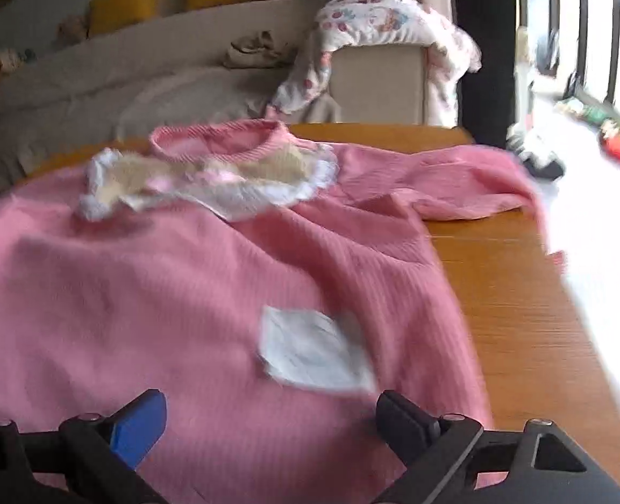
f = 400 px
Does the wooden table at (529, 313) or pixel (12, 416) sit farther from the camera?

wooden table at (529, 313)

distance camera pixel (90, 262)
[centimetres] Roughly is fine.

21

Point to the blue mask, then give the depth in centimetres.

Not in view

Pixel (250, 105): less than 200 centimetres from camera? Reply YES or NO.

YES

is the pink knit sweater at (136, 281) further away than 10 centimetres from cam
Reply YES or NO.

YES

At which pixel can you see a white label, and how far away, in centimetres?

(314, 351), 18 centimetres

